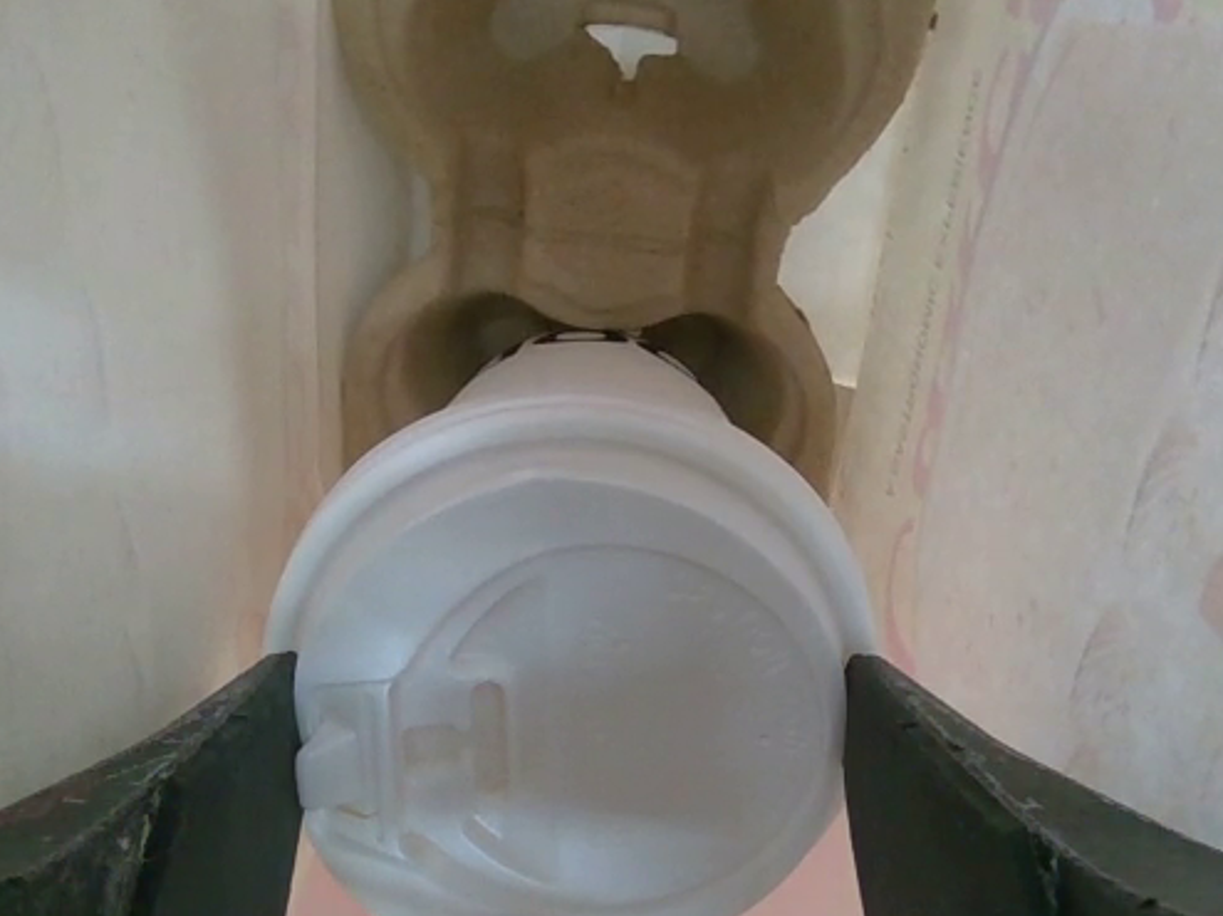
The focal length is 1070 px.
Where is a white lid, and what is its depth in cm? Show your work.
Location: (575, 607)
Endpoints: (317, 850), (817, 499)
Size in the image = sqrt((817 - 317)**2 + (850 - 499)**2) = 611 px
True size ~ 7.8 cm
Depth = focal length * true size / size in the image = 1070 * 7.8 / 611 = 13.7 cm
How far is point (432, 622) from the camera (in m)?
0.13
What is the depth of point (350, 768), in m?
0.13
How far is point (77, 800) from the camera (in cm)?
9.4
